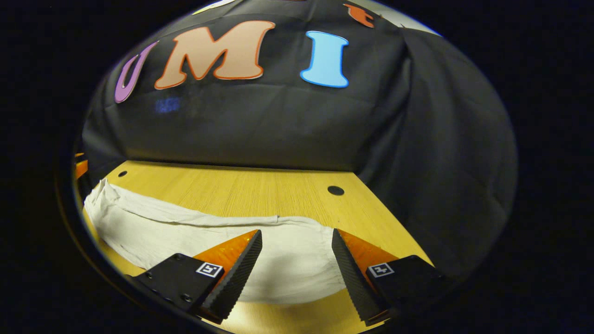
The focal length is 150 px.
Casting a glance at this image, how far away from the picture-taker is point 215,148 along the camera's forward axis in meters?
0.421

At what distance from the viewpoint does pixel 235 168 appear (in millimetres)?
478

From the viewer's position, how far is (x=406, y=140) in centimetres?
57.0

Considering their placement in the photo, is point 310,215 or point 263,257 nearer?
point 263,257

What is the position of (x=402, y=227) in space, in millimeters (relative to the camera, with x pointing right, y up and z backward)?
(289, -178, -308)

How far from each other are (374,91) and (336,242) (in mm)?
575

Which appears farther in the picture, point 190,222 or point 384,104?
point 384,104

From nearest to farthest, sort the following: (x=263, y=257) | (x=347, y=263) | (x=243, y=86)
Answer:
(x=347, y=263), (x=263, y=257), (x=243, y=86)

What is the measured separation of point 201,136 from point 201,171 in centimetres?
13.1

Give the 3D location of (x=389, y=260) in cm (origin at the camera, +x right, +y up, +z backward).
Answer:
(6.2, -7.0, -6.9)

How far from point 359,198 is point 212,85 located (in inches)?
22.49

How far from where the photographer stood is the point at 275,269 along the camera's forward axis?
182mm

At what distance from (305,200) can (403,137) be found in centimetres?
60.6

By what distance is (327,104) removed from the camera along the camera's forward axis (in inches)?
15.98

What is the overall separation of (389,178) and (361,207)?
16.18 inches

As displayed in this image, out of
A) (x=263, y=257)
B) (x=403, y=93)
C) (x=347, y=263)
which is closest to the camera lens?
(x=347, y=263)

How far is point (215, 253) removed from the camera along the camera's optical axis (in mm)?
82

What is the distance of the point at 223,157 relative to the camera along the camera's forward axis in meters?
0.450

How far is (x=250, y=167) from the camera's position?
1.638 feet

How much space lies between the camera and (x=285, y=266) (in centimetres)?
18.9

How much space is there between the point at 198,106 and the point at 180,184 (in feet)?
0.849

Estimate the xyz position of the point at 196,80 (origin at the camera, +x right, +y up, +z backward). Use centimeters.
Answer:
(-27.7, 28.1, -26.1)

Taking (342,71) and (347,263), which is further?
(342,71)
